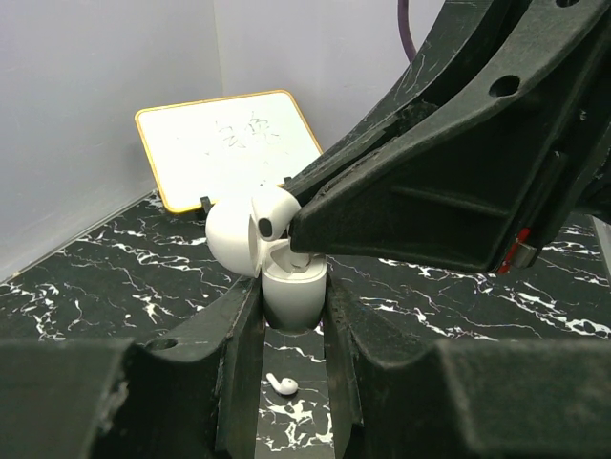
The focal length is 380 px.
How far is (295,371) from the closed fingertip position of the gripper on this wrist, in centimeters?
24.7

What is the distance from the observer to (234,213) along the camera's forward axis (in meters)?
0.114

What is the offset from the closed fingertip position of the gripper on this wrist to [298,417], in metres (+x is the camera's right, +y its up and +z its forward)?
(0.002, -0.144, 0.177)

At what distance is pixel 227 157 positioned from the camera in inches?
25.27

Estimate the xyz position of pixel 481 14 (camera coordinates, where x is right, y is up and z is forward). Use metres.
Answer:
(0.064, 0.076, 0.129)

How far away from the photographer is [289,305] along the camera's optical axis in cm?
11.3

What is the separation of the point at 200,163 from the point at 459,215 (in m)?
0.549

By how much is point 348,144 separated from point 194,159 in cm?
54.1

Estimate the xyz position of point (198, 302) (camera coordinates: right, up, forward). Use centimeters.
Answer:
(-12.1, -8.5, 44.9)

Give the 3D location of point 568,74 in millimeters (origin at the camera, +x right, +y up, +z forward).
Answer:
(84, 49, 115)

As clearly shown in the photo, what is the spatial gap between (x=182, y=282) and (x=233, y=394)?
428 millimetres

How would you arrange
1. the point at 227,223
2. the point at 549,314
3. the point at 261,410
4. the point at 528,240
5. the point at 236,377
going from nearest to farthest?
the point at 236,377
the point at 227,223
the point at 528,240
the point at 261,410
the point at 549,314

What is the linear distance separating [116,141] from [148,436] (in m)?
0.689

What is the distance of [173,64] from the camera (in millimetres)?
710

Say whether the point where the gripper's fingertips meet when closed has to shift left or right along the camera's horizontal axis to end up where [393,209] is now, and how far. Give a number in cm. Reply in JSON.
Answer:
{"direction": "right", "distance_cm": 3.2}

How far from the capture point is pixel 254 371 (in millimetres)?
108

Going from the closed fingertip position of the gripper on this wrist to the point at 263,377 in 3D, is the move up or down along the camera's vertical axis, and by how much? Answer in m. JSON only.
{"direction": "down", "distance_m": 0.122}

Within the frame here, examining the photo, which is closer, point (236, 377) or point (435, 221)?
point (236, 377)

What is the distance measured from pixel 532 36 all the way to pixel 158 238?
0.537 metres

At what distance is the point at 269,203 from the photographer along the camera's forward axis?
0.341ft

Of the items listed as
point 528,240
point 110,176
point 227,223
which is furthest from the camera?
point 110,176

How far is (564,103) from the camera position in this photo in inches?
4.58

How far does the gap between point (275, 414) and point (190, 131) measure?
0.488m

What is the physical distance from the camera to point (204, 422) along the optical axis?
0.059m

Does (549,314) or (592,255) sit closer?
(549,314)

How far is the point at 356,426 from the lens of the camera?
0.203ft

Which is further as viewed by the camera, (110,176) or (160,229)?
(110,176)
